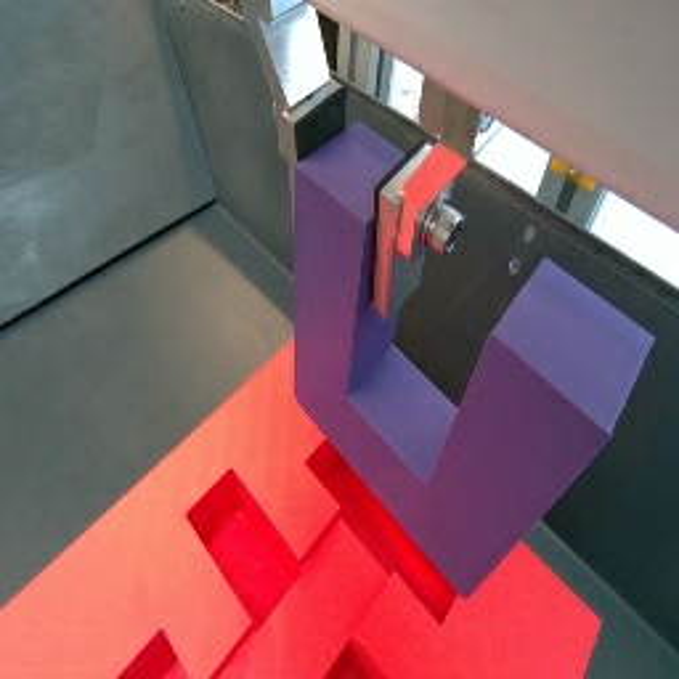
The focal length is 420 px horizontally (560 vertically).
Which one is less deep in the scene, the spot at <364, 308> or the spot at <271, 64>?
the spot at <271, 64>

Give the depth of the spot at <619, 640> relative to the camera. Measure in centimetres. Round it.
approximately 27cm

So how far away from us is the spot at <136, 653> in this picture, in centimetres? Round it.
approximately 20cm

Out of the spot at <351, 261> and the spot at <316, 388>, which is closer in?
the spot at <351, 261>

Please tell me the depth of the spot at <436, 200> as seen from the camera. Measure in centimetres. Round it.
approximately 11cm

